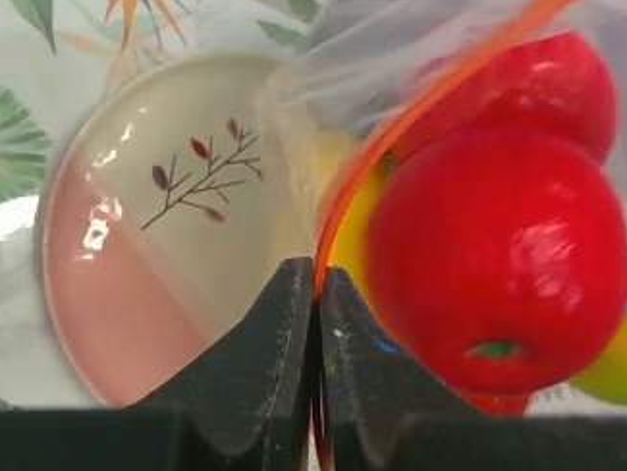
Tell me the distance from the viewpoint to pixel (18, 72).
Around 35.6cm
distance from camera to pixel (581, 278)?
Around 19.2cm
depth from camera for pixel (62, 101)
Around 36.6cm
